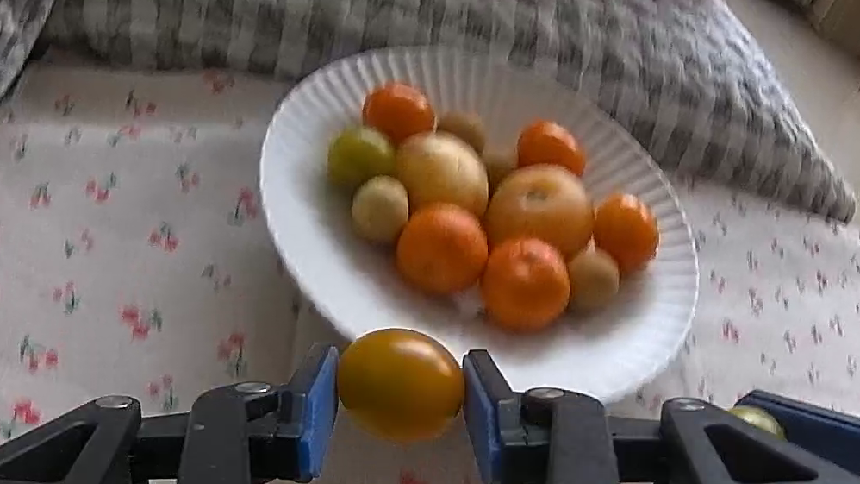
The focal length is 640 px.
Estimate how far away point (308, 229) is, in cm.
26.1
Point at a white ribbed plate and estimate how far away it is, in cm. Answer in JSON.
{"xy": [298, 177], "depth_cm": 27.6}
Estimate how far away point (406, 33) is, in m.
0.360
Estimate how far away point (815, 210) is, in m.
0.434
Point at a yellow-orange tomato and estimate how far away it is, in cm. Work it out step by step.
Position in the image: (401, 384)
Opposite edges: (401, 329), (401, 443)
Apparent size = 443 - 329 = 114 px
Physical size ≈ 2.6 cm
Distance from the camera = focal length · physical size / apparent size = 640 · 2.6 / 114 = 14.6 cm
